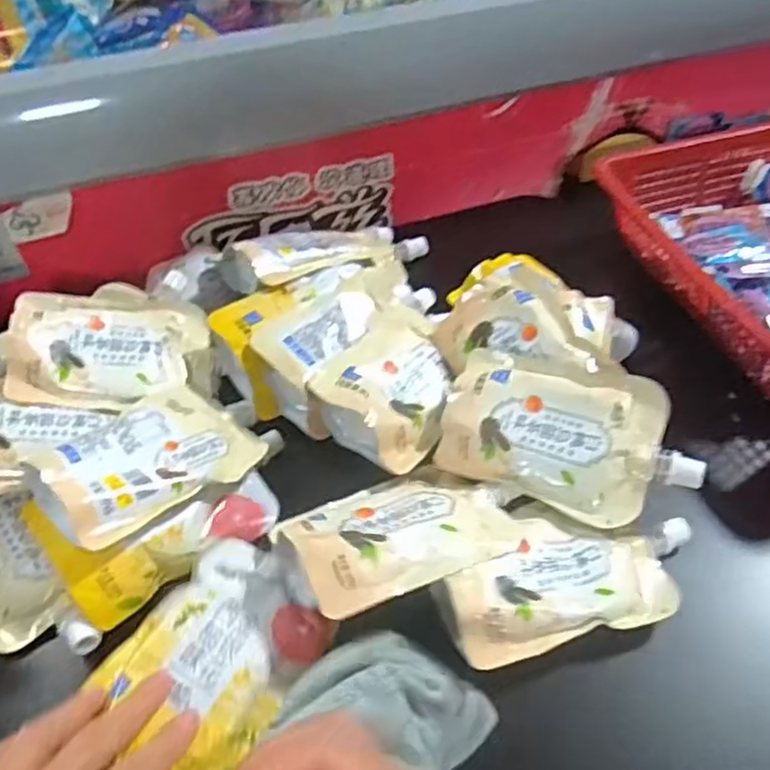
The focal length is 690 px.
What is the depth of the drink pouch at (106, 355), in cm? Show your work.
Opposite edges: (1, 356), (211, 337)
True size ~ 14.4 cm
Apparent size = sqrt((211 - 1)**2 + (356 - 337)**2) = 211 px
Depth = focal length * true size / apparent size = 690 * 14.4 / 211 = 47.1 cm
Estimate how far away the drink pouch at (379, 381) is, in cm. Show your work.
Opposite edges: (322, 425), (431, 325)
True size ~ 9.9 cm
Apparent size = sqrt((431 - 322)**2 + (425 - 325)**2) = 148 px
Depth = focal length * true size / apparent size = 690 * 9.9 / 148 = 46.2 cm
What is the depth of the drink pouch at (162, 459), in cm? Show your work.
Opposite edges: (71, 534), (262, 438)
True size ~ 13.0 cm
Apparent size = sqrt((262 - 71)**2 + (534 - 438)**2) = 214 px
Depth = focal length * true size / apparent size = 690 * 13.0 / 214 = 41.9 cm
